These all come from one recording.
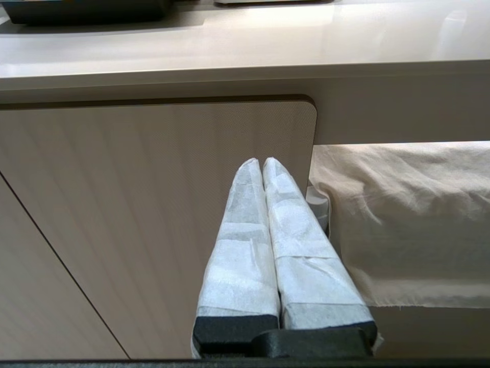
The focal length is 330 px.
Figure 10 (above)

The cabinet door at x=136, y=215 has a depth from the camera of 0.488 metres.
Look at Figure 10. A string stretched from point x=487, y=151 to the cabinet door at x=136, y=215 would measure 0.692 metres.
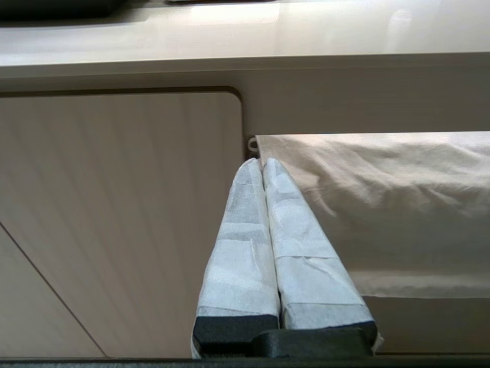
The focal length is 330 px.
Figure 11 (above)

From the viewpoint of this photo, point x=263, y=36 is 0.415 metres away.
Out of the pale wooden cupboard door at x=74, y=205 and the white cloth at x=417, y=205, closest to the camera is the pale wooden cupboard door.
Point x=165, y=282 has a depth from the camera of 0.665 metres.
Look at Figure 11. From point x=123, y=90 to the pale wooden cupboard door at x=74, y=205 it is 0.225 metres.
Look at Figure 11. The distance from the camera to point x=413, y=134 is 0.725 metres.
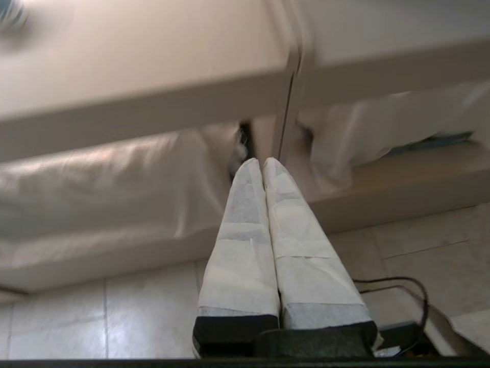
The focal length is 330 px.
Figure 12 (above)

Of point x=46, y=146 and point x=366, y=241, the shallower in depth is point x=46, y=146.
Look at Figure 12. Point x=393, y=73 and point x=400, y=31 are 0.055 metres apart.
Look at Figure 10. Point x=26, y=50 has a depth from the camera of 0.406 metres.
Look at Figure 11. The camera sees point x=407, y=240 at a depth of 0.713 metres.
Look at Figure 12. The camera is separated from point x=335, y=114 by 0.764 metres.
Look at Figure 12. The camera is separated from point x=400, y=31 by 0.413 metres.
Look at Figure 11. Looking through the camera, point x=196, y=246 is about 0.588 metres away.
